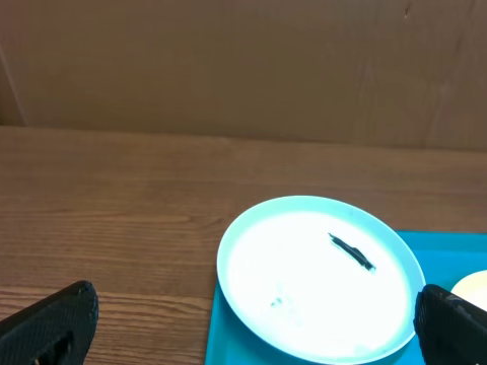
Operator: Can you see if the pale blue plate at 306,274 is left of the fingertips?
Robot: No.
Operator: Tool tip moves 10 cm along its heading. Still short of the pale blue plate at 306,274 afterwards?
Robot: Yes.
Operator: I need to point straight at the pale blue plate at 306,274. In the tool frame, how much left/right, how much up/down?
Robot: Right 4.8 cm, then down 14.4 cm.
